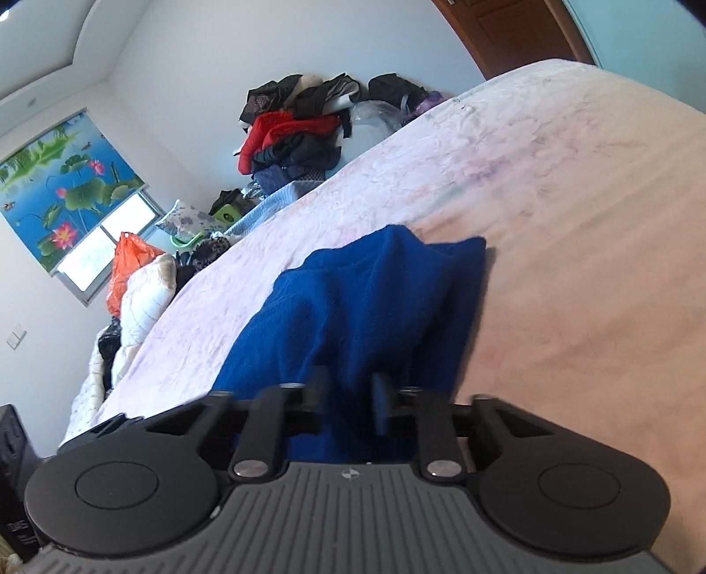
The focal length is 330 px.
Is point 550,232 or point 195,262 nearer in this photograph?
point 550,232

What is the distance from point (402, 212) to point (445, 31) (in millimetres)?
2119

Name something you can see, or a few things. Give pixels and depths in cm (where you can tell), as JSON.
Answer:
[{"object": "orange bag", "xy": [127, 270], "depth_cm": 120.9}, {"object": "blue garment", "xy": [374, 299]}]

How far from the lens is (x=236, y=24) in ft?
5.77

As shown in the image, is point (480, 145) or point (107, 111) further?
point (107, 111)

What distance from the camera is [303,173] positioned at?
1779 mm

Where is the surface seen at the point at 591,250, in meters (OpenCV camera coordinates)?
(0.141, -0.026, 0.152)

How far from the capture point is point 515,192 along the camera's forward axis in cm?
23.7

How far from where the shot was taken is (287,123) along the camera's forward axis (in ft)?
5.58

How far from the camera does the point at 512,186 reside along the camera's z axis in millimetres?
245

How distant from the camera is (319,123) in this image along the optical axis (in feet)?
5.79

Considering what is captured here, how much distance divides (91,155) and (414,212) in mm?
3127

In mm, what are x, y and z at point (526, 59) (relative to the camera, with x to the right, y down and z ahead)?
(1176, -1556, 1514)

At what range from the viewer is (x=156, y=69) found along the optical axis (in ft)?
6.84

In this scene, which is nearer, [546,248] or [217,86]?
[546,248]

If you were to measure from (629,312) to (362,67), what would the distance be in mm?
2372

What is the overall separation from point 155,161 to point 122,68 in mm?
1148

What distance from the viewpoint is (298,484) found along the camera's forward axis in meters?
0.05
